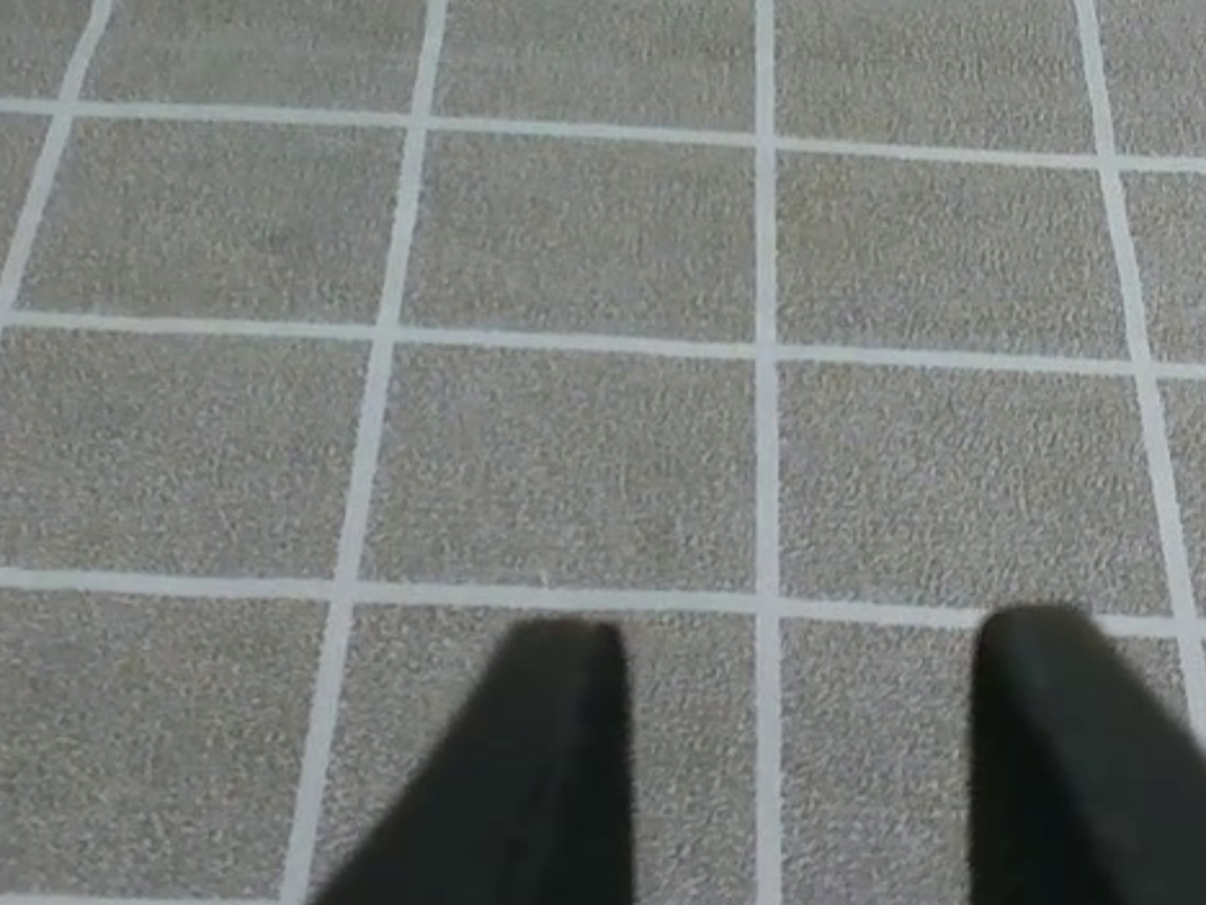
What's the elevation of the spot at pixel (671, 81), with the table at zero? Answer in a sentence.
Relative to the table, the height of the spot at pixel (671, 81) is 0.0in.
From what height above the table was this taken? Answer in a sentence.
The camera is 8.5in above the table.
